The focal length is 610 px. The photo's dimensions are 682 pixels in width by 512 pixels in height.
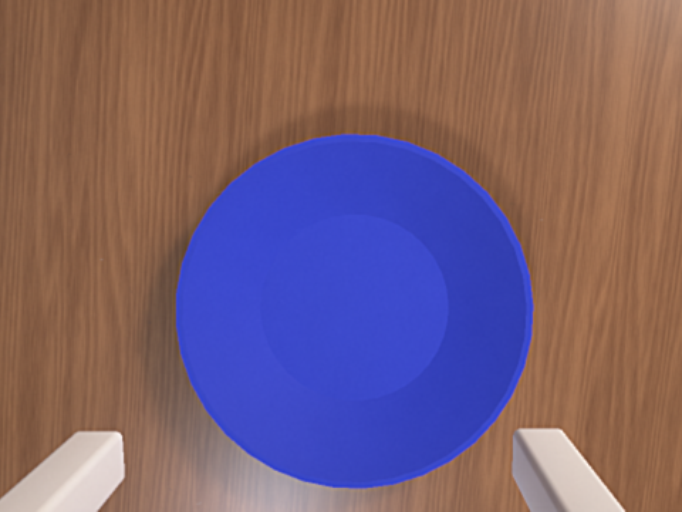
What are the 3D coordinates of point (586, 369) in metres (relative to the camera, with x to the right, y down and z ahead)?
(0.117, 0.054, 0.287)

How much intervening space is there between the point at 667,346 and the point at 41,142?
0.309 m

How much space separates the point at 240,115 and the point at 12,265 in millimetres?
129

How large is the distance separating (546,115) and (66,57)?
223 millimetres

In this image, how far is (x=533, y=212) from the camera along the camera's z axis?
0.282 metres

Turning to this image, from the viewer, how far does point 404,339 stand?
0.284m

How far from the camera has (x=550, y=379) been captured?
0.288 m

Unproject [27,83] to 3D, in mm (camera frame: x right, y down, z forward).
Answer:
(-144, -80, 284)

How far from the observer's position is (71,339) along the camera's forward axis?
0.960 feet

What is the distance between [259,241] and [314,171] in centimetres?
4.1

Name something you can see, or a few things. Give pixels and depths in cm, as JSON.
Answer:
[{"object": "plate", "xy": [354, 312], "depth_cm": 28.4}]

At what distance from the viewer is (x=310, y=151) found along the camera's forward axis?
26.1 cm

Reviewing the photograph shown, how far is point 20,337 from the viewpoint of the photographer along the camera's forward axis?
29.3cm

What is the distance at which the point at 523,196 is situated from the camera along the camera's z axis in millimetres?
282

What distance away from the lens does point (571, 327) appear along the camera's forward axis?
0.285 m
